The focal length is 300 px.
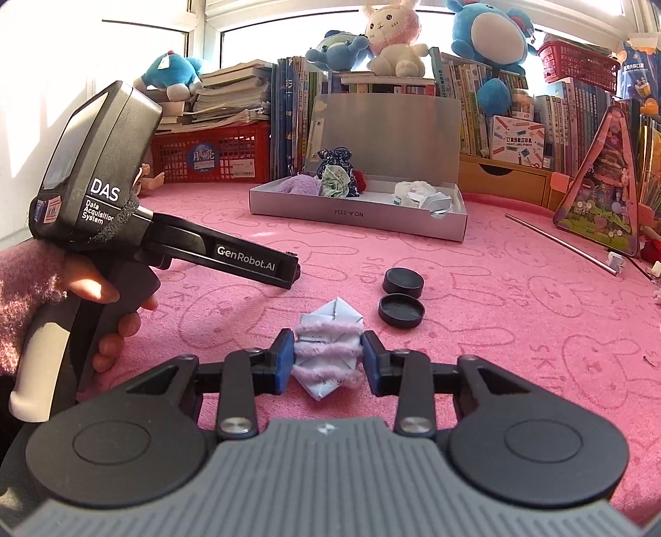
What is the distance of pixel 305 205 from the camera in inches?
15.95

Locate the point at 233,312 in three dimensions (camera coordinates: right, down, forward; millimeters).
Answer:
(-68, 37, 217)

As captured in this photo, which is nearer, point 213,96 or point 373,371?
point 373,371

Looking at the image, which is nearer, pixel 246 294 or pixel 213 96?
pixel 246 294

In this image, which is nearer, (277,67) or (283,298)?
(283,298)

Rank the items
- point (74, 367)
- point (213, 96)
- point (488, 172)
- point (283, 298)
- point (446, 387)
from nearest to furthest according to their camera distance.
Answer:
point (446, 387)
point (74, 367)
point (283, 298)
point (488, 172)
point (213, 96)

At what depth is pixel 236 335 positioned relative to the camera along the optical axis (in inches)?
7.61

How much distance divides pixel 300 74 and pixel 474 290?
585 millimetres

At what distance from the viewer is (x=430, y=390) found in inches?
2.78

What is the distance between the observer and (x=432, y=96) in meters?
0.54

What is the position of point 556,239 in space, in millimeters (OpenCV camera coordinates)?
(353, -36, 376)

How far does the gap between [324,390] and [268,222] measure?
1.022 feet

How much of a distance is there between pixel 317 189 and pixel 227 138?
0.36 metres

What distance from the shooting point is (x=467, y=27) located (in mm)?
481

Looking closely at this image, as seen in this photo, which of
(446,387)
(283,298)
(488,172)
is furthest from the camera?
(488,172)

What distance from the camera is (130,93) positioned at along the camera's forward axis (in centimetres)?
10.3

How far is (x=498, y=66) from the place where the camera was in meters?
0.52

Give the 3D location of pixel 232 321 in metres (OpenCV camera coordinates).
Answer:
(-0.066, 0.041, 0.208)

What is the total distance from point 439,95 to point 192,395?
0.69 meters

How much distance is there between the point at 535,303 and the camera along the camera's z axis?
227mm

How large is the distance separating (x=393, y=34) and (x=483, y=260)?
1.954 ft

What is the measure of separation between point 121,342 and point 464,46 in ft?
2.51

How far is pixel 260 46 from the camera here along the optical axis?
2.596ft
